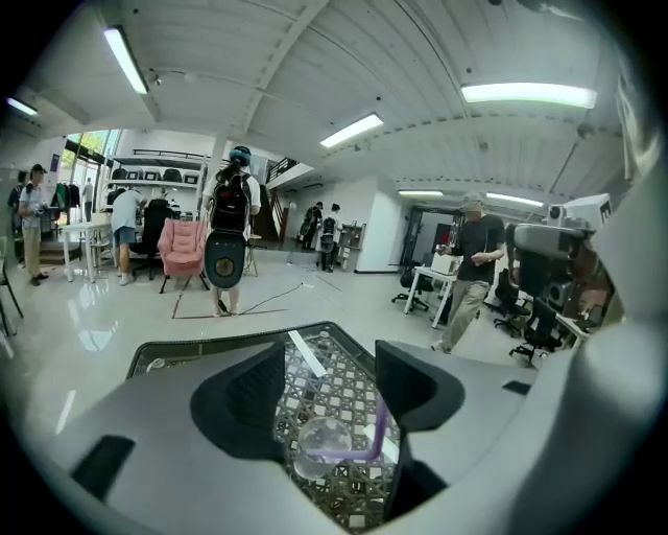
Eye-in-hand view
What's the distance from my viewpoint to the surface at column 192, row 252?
~172 cm.

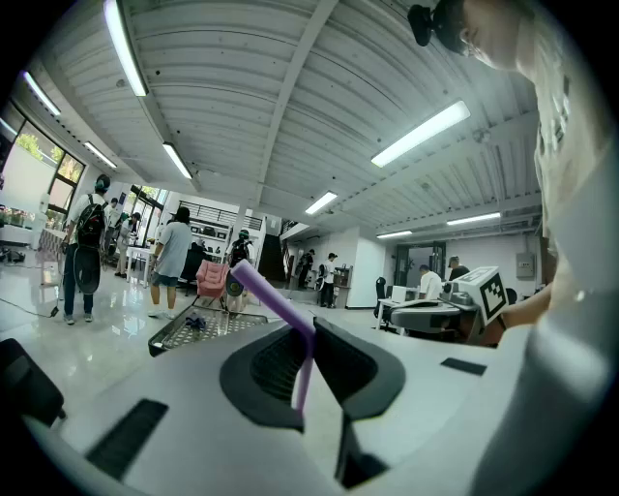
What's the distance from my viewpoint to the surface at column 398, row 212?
~341 cm.

